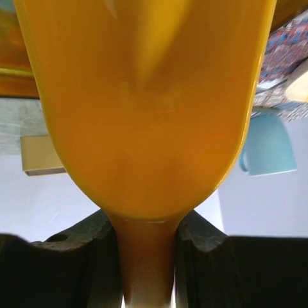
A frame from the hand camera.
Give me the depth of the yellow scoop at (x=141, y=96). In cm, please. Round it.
8 centimeters
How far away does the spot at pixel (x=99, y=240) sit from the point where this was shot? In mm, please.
70 millimeters
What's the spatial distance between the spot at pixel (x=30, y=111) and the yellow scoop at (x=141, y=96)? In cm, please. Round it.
24 centimeters
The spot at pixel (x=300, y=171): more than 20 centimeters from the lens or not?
yes
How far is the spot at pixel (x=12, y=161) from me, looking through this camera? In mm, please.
550 millimeters
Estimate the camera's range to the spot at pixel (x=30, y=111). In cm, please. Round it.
27 centimeters
